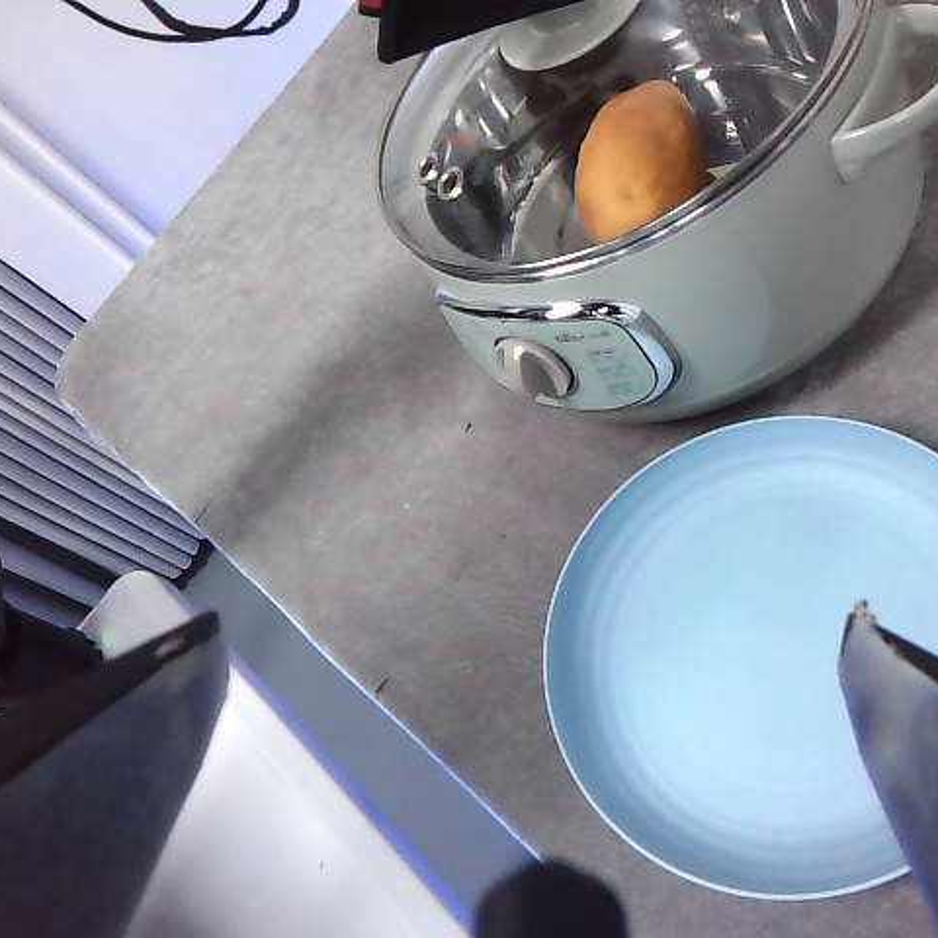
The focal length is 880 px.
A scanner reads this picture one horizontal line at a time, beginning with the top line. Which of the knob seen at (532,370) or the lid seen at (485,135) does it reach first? the lid
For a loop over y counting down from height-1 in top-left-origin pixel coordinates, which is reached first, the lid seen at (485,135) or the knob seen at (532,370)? the knob
